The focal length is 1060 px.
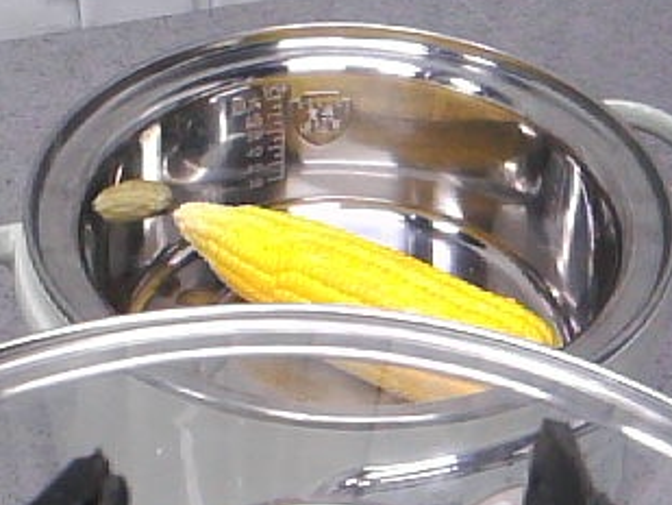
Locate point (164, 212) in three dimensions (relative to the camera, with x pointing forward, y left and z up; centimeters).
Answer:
(46.1, 7.4, 1.7)

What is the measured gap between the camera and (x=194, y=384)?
0.20 metres

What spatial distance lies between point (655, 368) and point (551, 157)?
0.13 m

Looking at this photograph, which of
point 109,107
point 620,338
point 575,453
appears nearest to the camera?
point 575,453

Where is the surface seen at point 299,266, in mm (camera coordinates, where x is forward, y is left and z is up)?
(428, 15, -6)

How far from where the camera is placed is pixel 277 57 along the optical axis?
1.564 ft

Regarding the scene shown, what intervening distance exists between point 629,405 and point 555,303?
9.73 inches

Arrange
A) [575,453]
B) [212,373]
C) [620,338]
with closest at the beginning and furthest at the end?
[575,453] → [212,373] → [620,338]

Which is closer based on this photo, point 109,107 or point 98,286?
point 98,286

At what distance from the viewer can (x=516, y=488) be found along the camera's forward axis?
21.2 cm

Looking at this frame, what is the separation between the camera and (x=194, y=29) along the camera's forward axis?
0.76m

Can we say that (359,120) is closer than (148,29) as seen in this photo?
Yes

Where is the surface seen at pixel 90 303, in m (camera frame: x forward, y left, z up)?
(0.343, 0.079, -0.016)

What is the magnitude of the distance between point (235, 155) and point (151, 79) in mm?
53

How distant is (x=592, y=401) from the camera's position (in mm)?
189

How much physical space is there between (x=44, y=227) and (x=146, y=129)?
86mm

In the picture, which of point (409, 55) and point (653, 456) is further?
point (409, 55)

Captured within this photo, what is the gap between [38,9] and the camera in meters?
0.73

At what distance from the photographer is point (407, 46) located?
477mm

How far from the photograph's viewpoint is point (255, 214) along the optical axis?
455mm

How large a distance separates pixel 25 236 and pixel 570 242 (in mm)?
209

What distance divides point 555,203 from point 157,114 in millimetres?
169

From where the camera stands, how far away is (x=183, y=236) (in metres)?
0.47
